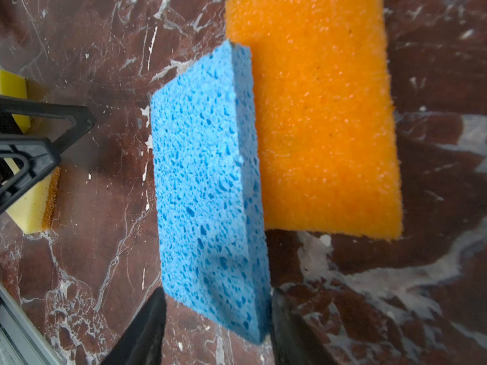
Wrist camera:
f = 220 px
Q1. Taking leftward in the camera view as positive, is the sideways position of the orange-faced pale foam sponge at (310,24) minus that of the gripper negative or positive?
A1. Negative.

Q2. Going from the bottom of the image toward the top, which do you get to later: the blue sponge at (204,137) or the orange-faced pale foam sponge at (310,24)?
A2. The orange-faced pale foam sponge.

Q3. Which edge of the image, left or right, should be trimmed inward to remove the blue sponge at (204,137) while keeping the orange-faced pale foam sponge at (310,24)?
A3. Left.

